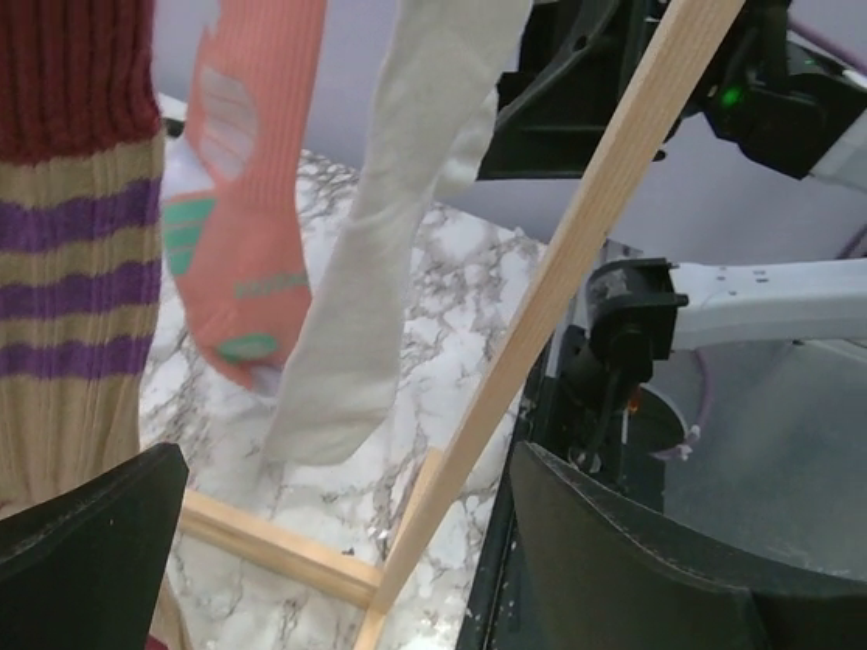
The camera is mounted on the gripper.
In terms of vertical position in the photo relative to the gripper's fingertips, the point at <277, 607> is further down.
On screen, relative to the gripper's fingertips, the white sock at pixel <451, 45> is higher.
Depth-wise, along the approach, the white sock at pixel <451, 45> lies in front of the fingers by 10.1 cm.
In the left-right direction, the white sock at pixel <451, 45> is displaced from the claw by 2.8 cm right.
